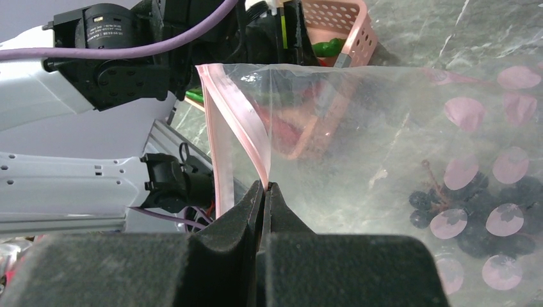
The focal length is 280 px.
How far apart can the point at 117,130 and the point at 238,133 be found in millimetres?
655

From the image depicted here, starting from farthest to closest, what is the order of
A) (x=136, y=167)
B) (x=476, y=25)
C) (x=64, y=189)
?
1. (x=136, y=167)
2. (x=64, y=189)
3. (x=476, y=25)

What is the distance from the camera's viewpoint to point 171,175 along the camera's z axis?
443mm

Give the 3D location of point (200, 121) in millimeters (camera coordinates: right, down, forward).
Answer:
(-170, -68, 618)

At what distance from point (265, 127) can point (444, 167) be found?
0.263 metres

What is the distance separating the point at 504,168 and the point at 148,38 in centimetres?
36.9

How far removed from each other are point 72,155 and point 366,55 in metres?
0.655

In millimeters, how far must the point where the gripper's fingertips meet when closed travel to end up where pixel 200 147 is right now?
481

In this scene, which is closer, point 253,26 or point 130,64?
point 130,64

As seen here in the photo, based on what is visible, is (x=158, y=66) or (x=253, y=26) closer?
(x=158, y=66)

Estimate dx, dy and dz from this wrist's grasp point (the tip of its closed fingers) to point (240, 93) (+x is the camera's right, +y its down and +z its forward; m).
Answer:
(-0.014, -0.051, 0.003)

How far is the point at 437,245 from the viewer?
0.305 meters

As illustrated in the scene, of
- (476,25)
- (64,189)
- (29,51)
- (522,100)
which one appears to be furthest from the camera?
(64,189)

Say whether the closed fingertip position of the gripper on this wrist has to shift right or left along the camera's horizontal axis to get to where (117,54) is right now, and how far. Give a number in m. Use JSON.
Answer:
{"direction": "left", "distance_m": 0.116}

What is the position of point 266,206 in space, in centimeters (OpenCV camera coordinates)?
(-0.4, 2.0, 10.5)

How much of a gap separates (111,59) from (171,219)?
405 mm

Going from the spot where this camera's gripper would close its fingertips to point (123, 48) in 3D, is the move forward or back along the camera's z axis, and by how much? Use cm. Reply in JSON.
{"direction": "forward", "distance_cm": 6.9}

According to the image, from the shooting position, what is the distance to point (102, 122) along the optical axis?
64.3 cm

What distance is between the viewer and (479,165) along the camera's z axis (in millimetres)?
294

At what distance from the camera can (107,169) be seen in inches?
15.15

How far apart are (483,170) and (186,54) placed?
12.66 inches

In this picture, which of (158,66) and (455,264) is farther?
(455,264)

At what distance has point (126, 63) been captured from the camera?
0.726 feet

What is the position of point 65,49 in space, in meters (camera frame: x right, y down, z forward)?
(-0.156, -0.076, 0.204)

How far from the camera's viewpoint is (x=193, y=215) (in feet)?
1.844

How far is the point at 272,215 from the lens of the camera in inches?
3.70

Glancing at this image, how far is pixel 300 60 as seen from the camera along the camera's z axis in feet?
1.068
